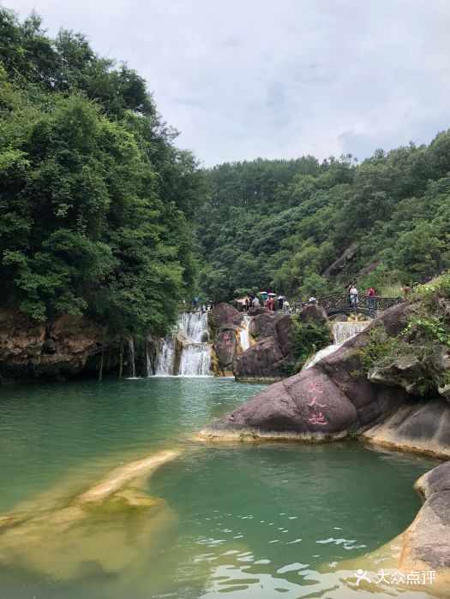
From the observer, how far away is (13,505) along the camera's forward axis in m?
6.11

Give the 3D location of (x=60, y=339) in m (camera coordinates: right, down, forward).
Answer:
(-7.09, 1.72, 20.44)

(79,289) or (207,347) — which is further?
(207,347)

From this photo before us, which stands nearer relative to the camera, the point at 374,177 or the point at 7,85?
the point at 7,85

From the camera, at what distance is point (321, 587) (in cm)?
414

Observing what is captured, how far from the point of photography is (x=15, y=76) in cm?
2125

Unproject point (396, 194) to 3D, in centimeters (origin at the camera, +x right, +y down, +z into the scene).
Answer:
(1688, -1034, 4669)

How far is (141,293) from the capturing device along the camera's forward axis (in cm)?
2067

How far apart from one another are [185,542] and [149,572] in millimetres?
694

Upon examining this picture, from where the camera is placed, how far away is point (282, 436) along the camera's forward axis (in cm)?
937

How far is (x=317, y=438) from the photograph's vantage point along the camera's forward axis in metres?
9.27

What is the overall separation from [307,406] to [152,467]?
336 centimetres

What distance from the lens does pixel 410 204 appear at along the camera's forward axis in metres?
42.0

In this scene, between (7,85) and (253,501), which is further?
(7,85)

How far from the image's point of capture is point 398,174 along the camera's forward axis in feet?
152

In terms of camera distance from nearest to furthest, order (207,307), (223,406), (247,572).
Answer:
1. (247,572)
2. (223,406)
3. (207,307)

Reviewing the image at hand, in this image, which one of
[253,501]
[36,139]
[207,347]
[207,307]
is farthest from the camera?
[207,307]

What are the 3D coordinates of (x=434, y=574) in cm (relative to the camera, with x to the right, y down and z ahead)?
(185, 244, 420)

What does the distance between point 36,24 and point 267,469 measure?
2540 centimetres

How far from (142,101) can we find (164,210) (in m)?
7.64

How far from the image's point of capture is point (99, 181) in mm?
17547

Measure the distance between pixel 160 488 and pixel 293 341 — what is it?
16.4 metres

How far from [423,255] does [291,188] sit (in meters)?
48.7
